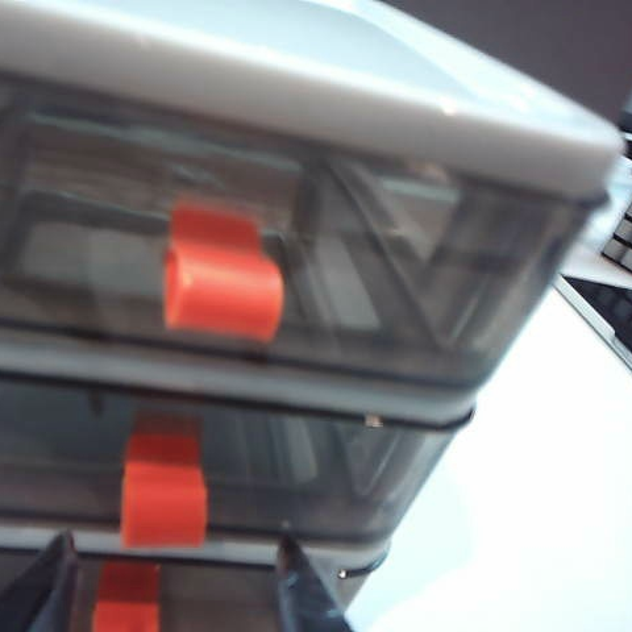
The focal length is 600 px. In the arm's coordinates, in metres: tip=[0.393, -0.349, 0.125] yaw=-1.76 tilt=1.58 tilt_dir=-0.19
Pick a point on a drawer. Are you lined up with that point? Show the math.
Drawer: pixel (3, 441)
Where the gripper would land if lowered straight down: below the picture
Offset right in the picture ~ -0.036 m
Offset up in the picture ~ 0.031 m
Picture right, in the arm's axes = (cos(yaw), sin(yaw)) = (cos(-1.76), sin(-1.76)) = (-0.188, -0.982)
Picture up, in the arm's axes = (-sin(yaw), cos(yaw)) = (0.982, -0.188)
Move = offset right * picture right + offset up * picture up = -0.036 * (-0.188, -0.982) + 0.031 * (0.982, -0.188) = (0.037, 0.030) m
New position = tip + move = (0.393, -0.349) + (0.037, 0.030) = (0.430, -0.319) m
Length of the move = sqrt(0.037**2 + 0.030**2) = 0.048 m
Lined up (within 0.02 m)? 0.048 >= 0.02, so no
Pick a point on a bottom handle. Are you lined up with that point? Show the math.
Bottom handle: pixel (127, 605)
Where the gripper would land if lowered straight down: below the picture
Offset right in the picture ~ -0.004 m
Offset up in the picture ~ 0.031 m
Picture right, in the arm's axes = (cos(yaw), sin(yaw)) = (cos(-1.76), sin(-1.76)) = (-0.188, -0.982)
Picture up, in the arm's axes = (-sin(yaw), cos(yaw)) = (0.982, -0.188)
Move = offset right * picture right + offset up * picture up = -0.004 * (-0.188, -0.982) + 0.031 * (0.982, -0.188) = (0.031, -0.002) m
New position = tip + move = (0.393, -0.349) + (0.031, -0.002) = (0.424, -0.351) m
Length of the move = sqrt(0.031**2 + (-0.002)**2) = 0.031 m
Lined up (within 0.02 m)? 0.031 >= 0.02, so no
